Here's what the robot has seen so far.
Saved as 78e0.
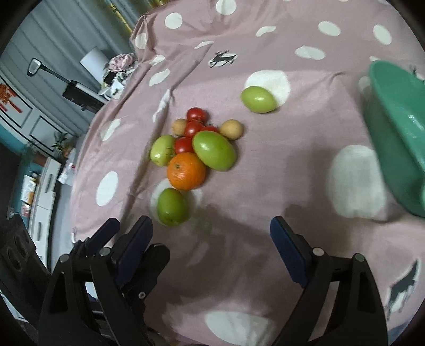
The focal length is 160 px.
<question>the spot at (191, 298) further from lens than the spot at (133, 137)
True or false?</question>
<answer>false</answer>
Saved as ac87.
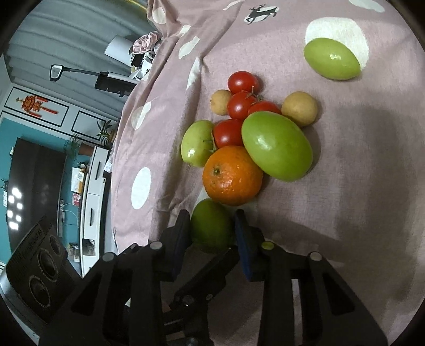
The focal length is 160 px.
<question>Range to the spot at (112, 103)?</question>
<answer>156.5 centimeters</answer>
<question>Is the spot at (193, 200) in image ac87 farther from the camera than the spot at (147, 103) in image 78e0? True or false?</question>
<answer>false</answer>
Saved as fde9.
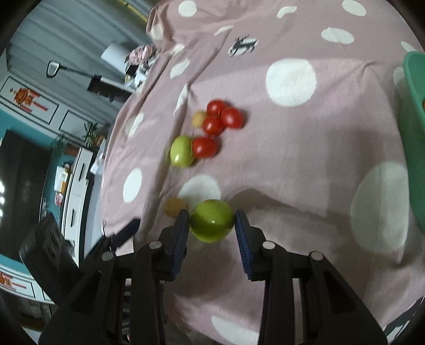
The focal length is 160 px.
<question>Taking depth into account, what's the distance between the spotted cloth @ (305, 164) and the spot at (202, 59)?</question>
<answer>32.0 centimeters</answer>
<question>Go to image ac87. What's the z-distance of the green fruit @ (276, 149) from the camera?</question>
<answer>8.2 centimeters</answer>
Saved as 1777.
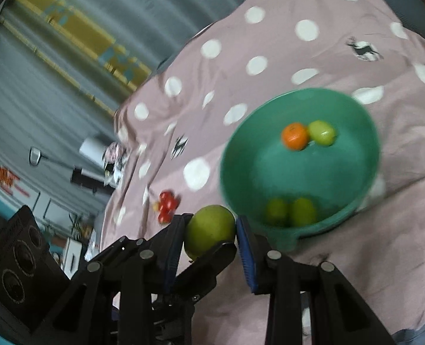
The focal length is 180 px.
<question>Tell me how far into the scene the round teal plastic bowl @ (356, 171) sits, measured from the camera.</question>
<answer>17.9 centimeters</answer>
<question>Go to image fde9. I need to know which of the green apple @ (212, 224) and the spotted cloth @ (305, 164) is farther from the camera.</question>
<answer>the spotted cloth</answer>
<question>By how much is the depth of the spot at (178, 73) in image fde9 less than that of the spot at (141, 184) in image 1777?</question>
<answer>23.1 centimeters</answer>
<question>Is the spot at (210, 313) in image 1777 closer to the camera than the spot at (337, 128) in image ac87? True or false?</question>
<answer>false</answer>
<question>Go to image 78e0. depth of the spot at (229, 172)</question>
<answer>17.8 centimeters</answer>
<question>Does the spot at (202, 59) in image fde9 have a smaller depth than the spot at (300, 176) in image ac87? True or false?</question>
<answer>false</answer>
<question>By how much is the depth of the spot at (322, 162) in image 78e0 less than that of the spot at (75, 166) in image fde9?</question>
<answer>131.4 centimeters</answer>
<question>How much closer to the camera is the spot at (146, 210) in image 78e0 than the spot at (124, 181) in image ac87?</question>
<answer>10.8 centimeters</answer>
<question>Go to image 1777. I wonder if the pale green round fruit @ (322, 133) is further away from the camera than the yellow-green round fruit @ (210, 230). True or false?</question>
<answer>true</answer>
